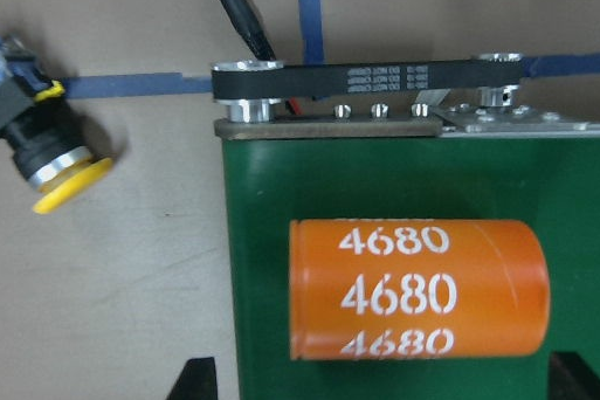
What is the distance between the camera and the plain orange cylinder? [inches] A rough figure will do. Approximately 6 in.
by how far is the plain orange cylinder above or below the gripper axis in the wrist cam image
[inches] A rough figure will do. Up 1 in.
